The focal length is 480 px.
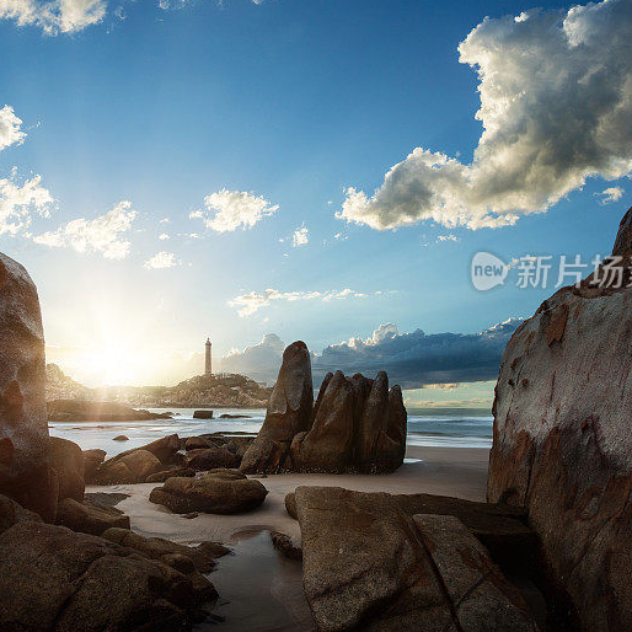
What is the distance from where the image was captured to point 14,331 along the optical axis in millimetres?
4624

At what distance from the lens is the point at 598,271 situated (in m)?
5.98

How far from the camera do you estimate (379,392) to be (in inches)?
514

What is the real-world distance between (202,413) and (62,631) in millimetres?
42500

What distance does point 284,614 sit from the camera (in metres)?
4.67

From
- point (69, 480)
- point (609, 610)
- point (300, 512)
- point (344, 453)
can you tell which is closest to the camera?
point (609, 610)

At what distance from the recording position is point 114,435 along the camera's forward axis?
23675 millimetres

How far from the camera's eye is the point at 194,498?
8.18 m

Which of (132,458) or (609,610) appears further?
(132,458)

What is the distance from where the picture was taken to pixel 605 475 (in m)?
4.28

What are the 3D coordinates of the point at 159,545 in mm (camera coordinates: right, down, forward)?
(-1716, 2436, 5236)

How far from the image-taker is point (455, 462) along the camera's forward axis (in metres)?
15.8

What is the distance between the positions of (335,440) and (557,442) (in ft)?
24.7

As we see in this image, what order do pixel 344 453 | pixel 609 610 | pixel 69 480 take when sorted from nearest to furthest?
1. pixel 609 610
2. pixel 69 480
3. pixel 344 453

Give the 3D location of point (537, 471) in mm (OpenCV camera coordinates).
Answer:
(2236, 1578, 5559)

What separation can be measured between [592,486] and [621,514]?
1.89 ft

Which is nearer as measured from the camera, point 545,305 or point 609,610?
point 609,610

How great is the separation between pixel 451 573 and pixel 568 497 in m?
1.65

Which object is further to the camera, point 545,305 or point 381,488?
point 381,488

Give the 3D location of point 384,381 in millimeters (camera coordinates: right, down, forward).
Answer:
(1696, 1696, 13488)

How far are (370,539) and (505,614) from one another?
39.1 inches

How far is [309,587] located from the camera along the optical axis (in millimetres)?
3618

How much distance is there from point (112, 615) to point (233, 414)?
153 feet
